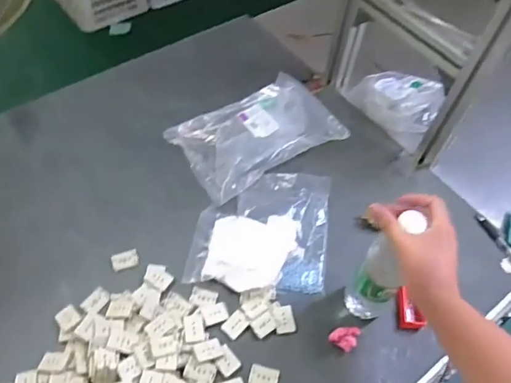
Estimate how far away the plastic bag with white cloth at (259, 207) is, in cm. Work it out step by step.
Edges: (194, 233), (326, 232)
True span: about 21.0 cm
Apparent span = sqrt((326 - 194)^2 + (233 - 232)^2) = 132 px
Focal length: about 460 px
Distance = focal length * true span / apparent span = 460 * 21.0 / 132 = 73.2 cm
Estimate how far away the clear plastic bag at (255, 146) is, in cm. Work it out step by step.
Edges: (191, 170), (320, 101)
True span: about 26.0 cm
Apparent span = sqrt((320 - 191)^2 + (170 - 101)^2) = 146 px
Distance = focal length * true span / apparent span = 460 * 26.0 / 146 = 81.9 cm
